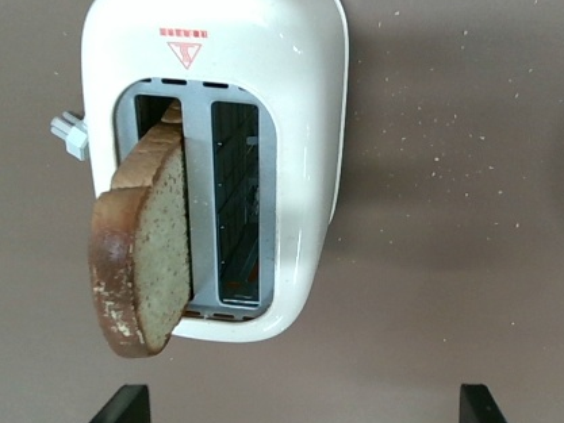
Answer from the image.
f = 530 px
Tell me: the spot at pixel (x=173, y=135) or the spot at pixel (x=22, y=381), which is nearer the camera? Tell me briefly. Should be the spot at pixel (x=173, y=135).
I'd like the distance from the camera to the spot at pixel (x=502, y=181). No need to be exact. Tell me briefly. That's 17 inches.
The spot at pixel (x=502, y=181) is how far from the spot at pixel (x=22, y=381)? No need to be exact. Tell me briefly. They're about 22 inches apart.
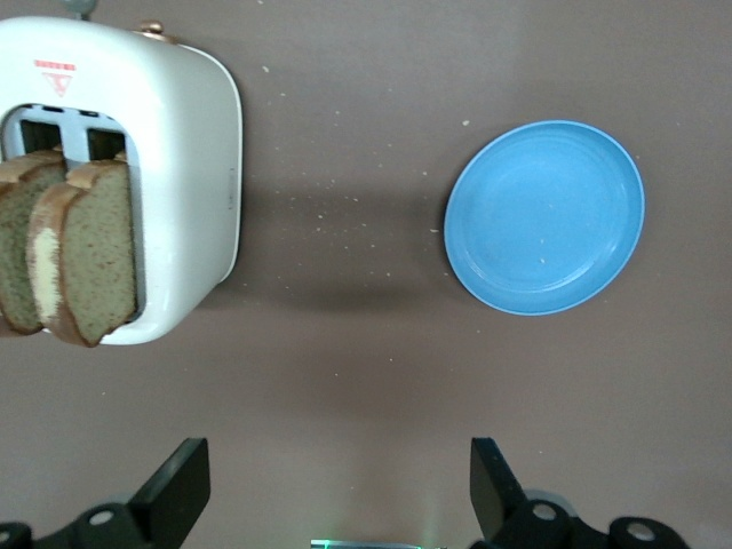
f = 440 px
Tell me: the spot at pixel (x=585, y=143) or the spot at pixel (x=693, y=348), which is nearer the camera? Tell me briefly. Should be the spot at pixel (x=585, y=143).
I'd like the distance from the camera to the spot at pixel (x=484, y=366). No need to be exact. Tell me briefly. That's 21 inches.
The spot at pixel (x=585, y=143) is how far from the spot at pixel (x=215, y=203)? No need to be exact. Tell me briefly. They're about 14 inches apart.
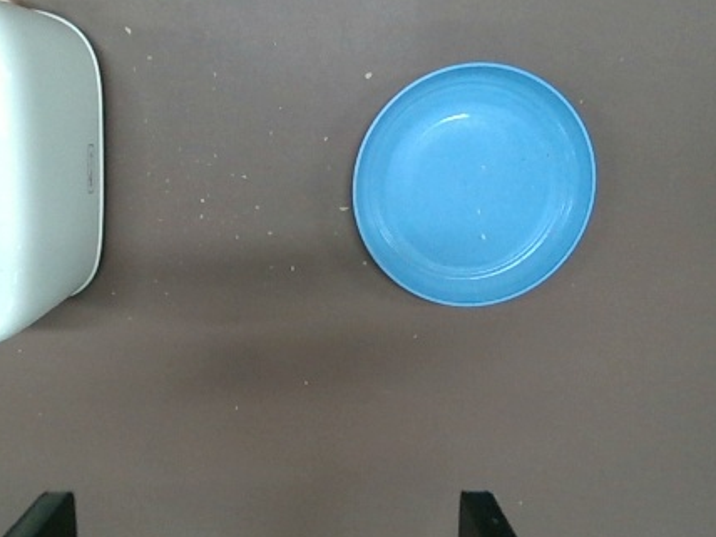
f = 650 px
Tell me: the spot at pixel (x=691, y=420) or the spot at pixel (x=158, y=62), which is nearer the camera? Tell me briefly. Should be the spot at pixel (x=158, y=62).
I'd like the distance from the camera to the spot at pixel (x=213, y=37). No need to be exact. Tell me briefly. That's 20 inches.
The spot at pixel (x=691, y=420) is how far from the spot at pixel (x=419, y=66)? No need to be exact. Tell me briefly. They're about 16 inches apart.
